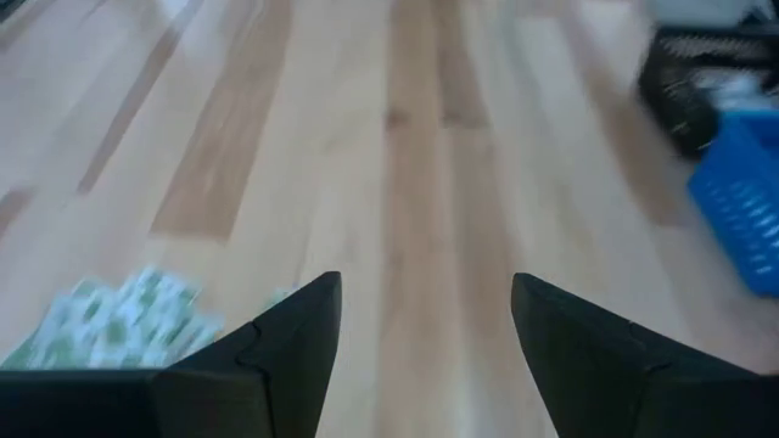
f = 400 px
**Question:** In 3D, how far are the fingertips from the strip at (x=166, y=46)? Report lengths in centimetres.
**Answer:** 34.3 cm

**Question:** How far off are the gripper fingertips from the blue basket at (x=734, y=181)? Report lengths in centimetres.
**Answer:** 24.8 cm

